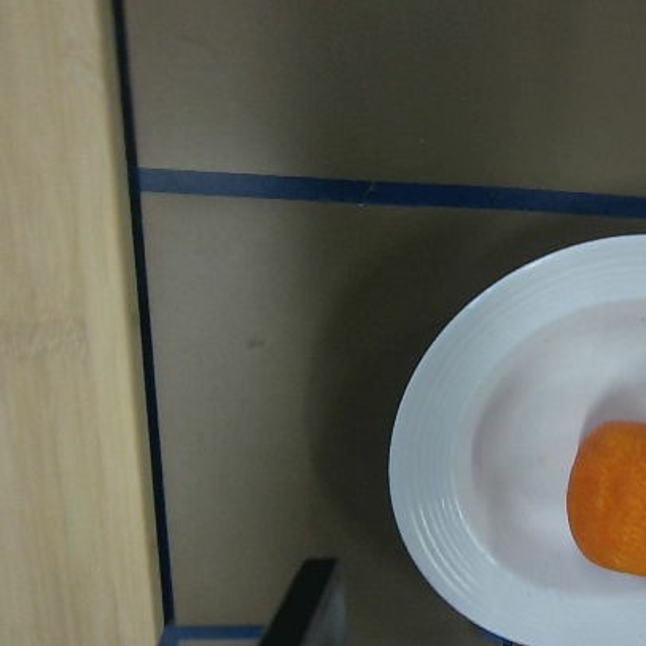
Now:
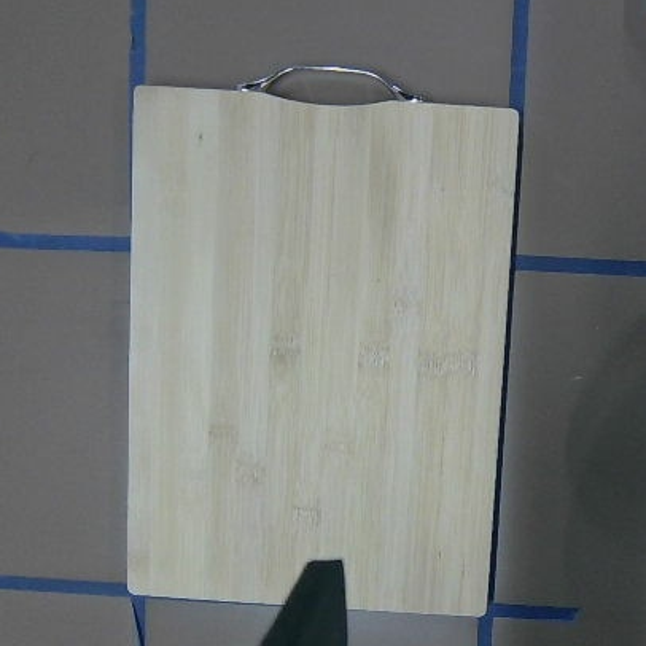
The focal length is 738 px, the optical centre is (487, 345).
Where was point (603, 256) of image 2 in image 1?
[276, 172]
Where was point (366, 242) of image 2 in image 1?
out of view
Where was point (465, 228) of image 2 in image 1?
[32, 127]
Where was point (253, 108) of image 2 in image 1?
out of view
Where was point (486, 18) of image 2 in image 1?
out of view
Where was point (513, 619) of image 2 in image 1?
[201, 641]
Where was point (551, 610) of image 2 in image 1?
[249, 629]
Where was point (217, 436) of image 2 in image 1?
out of view
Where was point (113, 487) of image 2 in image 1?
out of view
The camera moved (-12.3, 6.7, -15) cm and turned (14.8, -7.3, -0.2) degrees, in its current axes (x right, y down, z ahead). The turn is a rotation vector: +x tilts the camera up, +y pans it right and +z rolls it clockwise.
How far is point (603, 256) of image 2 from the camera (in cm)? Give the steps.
In image 1: (276, 172)
Lens distortion: small
With the camera's turn undone = (276, 172) rotated by (-14.8, 7.3, 0.2) degrees = (379, 367)
Disparity in x = 379 - 603 = -224 px
Pixels from centre = 379 - 487 = -108 px
Depth = (focal length × move right - pixels from centre × move ahead) / disparity = (738 × (-12.3) - (-108) × (-15)) / (-224) = (-9077.4 - 1620) / (-224) = -10697.4 / (-224) = 47.8 cm
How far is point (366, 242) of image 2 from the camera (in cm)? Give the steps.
In image 1: out of view, so can't triangulate
Estimated depth ≈ 46.9 cm
